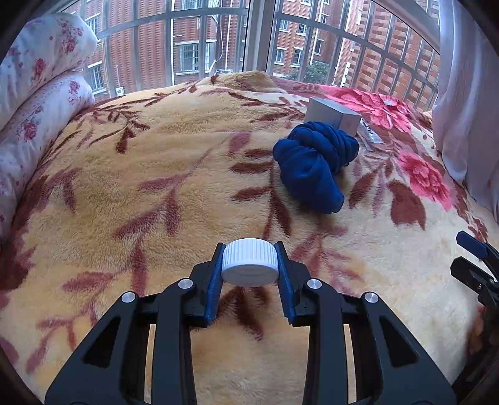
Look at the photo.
Is the white cap at (x=250, y=259) small enough across to fit a 1 centimetre opening? Reply YES or NO.
NO.

What distance separates the white cap at (x=250, y=259) from the camera? Say it as you would aloud.
Nine centimetres.

What distance is there between the white cap at (x=250, y=259) and the tan fleece blanket at (x=151, y=178)? Say it as you would aloud.
Fourteen centimetres.

